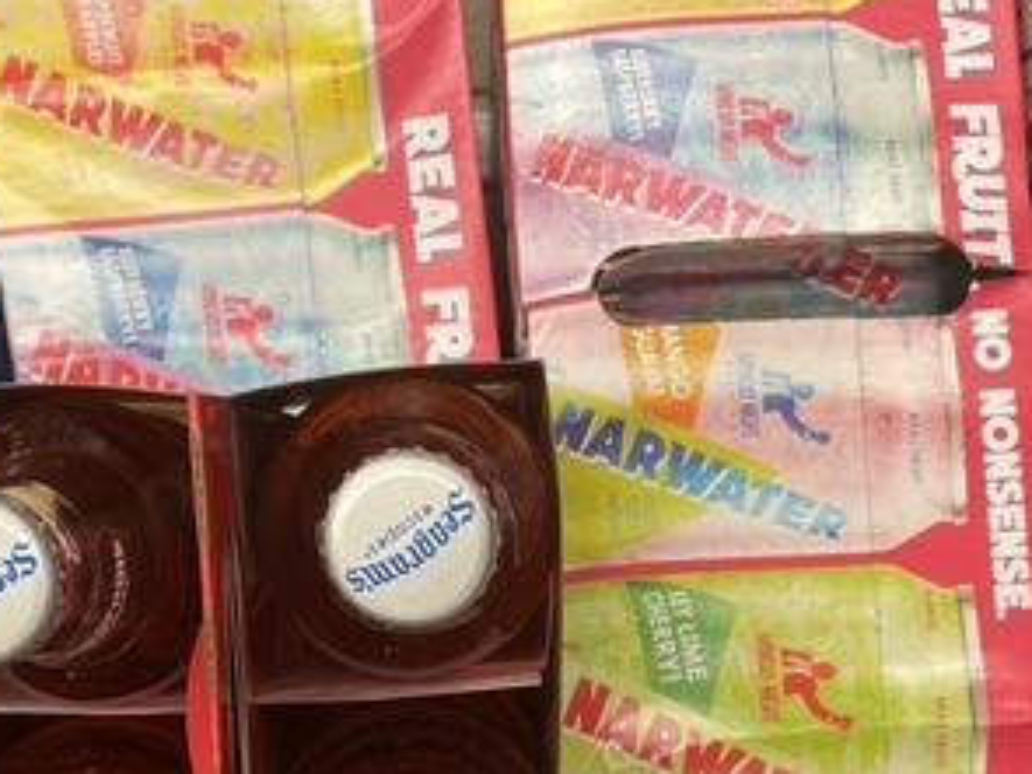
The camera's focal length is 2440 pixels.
Question: is the white bottle cap near (407, 541) closer than 20 cm to the camera
Format: JSON
Answer: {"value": false}

Question: Taking depth into account, what's the distance between the white bottle cap near (407, 541) and the spot at pixel (662, 719) in cm? Round it. Format: JSON
Answer: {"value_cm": 13}

Question: Distance of the spot at pixel (638, 204) from the lens in cm? Round it. Format: JSON
Answer: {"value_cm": 51}

Question: How far does the camera sit from the spot at pixel (750, 513) in cm? Round it. Format: JSON
Answer: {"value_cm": 51}

Question: In this photo, does the spot at pixel (708, 250) lie less than 80 cm from the point the shot was taken from? Format: JSON
Answer: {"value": true}

Question: The spot at pixel (662, 719) is how far from the camera in cm? Round it. Format: JSON
Answer: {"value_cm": 50}

